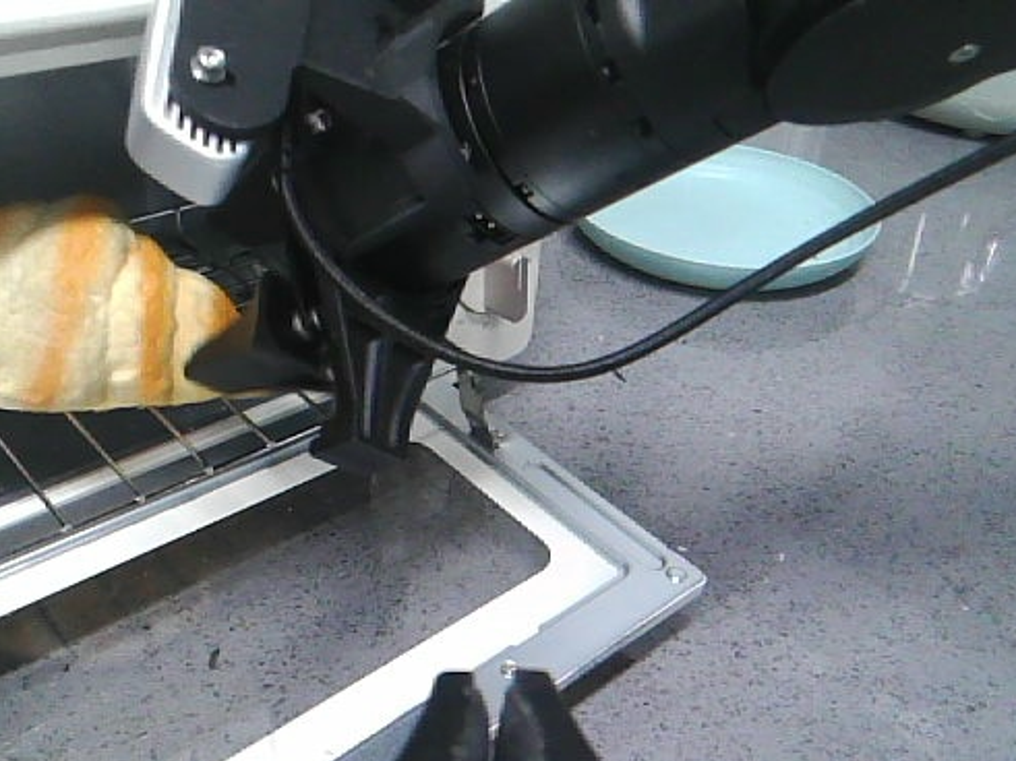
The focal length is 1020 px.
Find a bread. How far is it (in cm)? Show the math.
Location: (27, 305)
Edge pixels: (35, 205), (35, 410)
Apparent span = 410 - 205 = 205 px
Actual span ~ 6.8 cm
Depth = focal length * actual span / apparent span = 1020 * 6.8 / 205 = 33.8 cm
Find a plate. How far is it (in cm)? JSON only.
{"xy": [727, 216], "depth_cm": 66.9}
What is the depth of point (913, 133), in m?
0.82
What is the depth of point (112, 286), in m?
0.33
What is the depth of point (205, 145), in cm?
22.4
